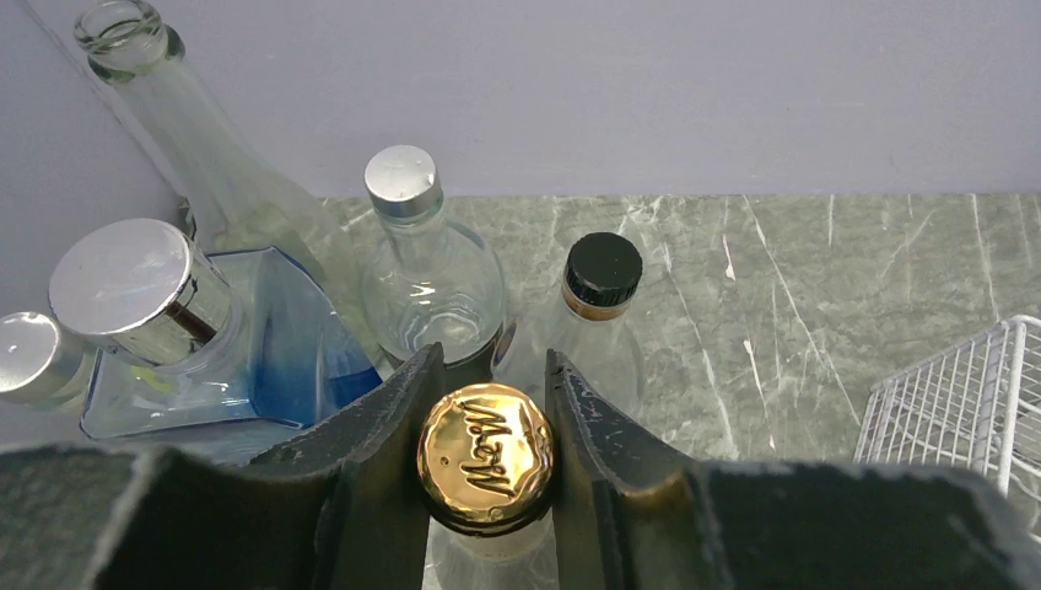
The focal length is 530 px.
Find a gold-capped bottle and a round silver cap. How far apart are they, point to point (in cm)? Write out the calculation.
Gold-capped bottle: at (486, 439), depth ≈ 10.8 cm
Round silver cap: at (139, 289), depth ≈ 12.8 cm
Gap across the image ≈ 9.1 cm
Depth gap = 12.8 - 10.8 = 2.0 cm
Straight-line distance = √(gap across the image² + depth gap²) = √(9.1² + 2.0²) = 9.3 cm
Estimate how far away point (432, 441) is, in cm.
10.7
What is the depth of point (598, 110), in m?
0.45
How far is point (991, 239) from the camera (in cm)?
51.6
